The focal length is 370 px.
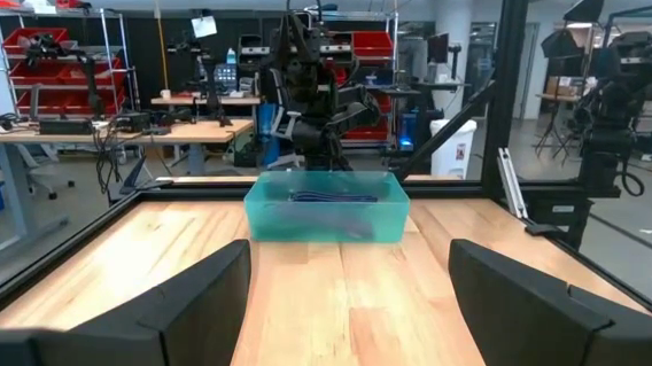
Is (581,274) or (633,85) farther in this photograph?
(633,85)

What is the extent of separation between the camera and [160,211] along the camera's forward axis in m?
0.69

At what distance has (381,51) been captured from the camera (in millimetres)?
3675

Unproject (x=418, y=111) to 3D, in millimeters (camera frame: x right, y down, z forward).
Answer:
(878, -677, 3586)

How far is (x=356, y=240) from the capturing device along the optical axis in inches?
22.63

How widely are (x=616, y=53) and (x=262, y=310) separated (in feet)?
2.47

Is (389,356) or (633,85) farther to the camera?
(633,85)

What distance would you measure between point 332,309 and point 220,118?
2.11m

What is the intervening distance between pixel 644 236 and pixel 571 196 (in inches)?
94.23

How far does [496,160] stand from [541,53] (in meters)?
4.61

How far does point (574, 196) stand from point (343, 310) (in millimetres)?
635

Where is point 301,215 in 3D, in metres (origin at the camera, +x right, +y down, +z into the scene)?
(-0.038, 0.049, 0.560)

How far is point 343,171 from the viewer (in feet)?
2.39

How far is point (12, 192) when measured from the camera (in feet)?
8.00

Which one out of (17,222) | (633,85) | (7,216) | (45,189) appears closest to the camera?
(633,85)

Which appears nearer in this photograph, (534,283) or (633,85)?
(534,283)

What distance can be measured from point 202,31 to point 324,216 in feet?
9.56

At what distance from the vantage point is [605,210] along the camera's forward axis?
9.770 ft

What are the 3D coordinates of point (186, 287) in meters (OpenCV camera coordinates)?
(-0.028, 0.021, 0.073)

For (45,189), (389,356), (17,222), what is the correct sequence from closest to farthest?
(389,356) < (17,222) < (45,189)

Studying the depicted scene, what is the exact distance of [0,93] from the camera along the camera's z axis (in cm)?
343.9

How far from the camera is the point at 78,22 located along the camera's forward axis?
3974 mm

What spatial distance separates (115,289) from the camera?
441mm
